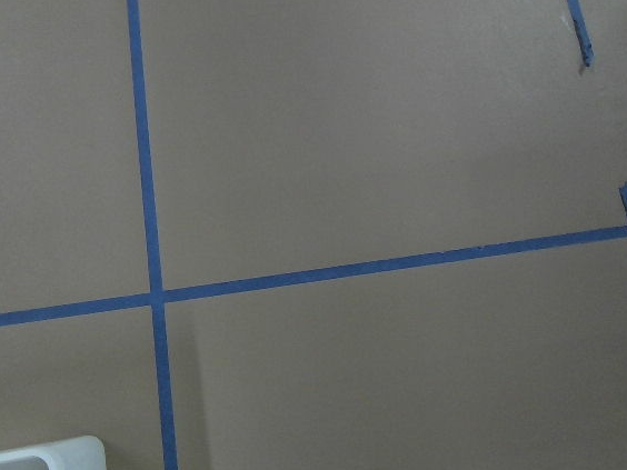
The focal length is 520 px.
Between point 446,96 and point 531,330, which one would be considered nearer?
point 531,330

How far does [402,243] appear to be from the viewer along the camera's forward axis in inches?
16.77

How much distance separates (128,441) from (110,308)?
0.102 m

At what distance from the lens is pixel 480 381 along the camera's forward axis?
407mm

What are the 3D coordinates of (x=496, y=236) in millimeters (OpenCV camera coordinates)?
(151, 1, 431)

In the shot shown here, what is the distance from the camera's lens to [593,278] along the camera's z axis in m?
0.428

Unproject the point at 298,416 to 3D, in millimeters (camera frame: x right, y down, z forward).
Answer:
(-12, 139, 395)

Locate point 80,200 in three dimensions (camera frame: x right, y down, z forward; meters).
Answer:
(-0.191, -0.028, 0.420)

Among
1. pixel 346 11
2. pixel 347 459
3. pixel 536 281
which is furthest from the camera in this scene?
pixel 346 11

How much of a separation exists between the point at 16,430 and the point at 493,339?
0.373 m

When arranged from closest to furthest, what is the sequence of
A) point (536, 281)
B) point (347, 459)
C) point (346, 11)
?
point (347, 459) < point (536, 281) < point (346, 11)

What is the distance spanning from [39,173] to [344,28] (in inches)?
11.41

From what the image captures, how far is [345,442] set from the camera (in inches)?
15.45

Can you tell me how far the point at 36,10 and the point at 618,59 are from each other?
0.521 meters

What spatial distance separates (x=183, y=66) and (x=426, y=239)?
0.255 meters

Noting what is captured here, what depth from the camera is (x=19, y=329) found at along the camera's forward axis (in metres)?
0.397

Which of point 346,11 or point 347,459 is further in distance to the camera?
point 346,11

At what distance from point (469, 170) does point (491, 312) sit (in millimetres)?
120

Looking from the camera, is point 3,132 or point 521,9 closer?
point 3,132

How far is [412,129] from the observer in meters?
0.446

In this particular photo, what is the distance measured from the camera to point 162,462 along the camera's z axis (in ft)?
1.258

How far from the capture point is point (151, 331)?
15.82 inches

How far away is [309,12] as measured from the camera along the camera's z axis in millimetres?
464
